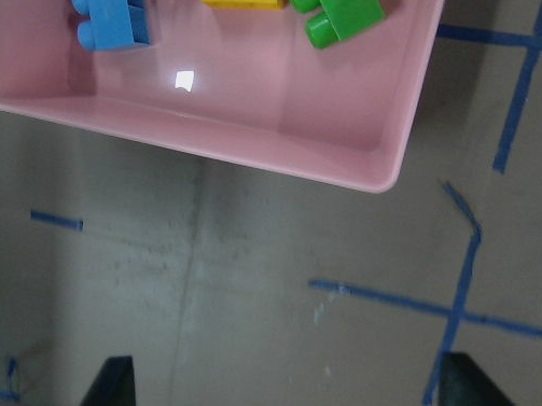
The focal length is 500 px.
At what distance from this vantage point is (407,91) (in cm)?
34.5

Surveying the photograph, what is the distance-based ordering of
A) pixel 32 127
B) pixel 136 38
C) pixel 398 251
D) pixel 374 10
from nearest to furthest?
1. pixel 374 10
2. pixel 136 38
3. pixel 398 251
4. pixel 32 127

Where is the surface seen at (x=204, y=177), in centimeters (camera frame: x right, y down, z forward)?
(-6.3, -2.5, 47.3)

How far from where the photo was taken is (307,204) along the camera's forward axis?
18.14 inches

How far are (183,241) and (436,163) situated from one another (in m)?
0.25

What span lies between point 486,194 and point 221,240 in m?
0.24

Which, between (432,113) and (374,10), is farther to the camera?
(432,113)

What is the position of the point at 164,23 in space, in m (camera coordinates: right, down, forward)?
(-0.095, -0.161, 0.440)

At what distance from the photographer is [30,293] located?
54.6 cm

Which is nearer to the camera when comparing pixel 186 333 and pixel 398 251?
pixel 398 251

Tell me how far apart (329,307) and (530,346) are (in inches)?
6.98

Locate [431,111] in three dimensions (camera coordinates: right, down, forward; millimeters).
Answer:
(133, -76, 420)

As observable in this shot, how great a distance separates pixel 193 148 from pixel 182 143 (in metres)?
0.01

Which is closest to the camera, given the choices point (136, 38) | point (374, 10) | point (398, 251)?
point (374, 10)

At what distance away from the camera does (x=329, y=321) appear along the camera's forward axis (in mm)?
486

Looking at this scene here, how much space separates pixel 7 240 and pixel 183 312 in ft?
0.69

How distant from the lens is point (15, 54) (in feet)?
1.31

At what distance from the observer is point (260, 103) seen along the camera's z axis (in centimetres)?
44.3

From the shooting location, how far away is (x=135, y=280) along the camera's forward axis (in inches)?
20.32

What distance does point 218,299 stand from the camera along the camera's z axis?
0.50 metres

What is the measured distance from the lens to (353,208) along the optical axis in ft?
1.49

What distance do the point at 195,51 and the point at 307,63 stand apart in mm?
101

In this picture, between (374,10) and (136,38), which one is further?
(136,38)
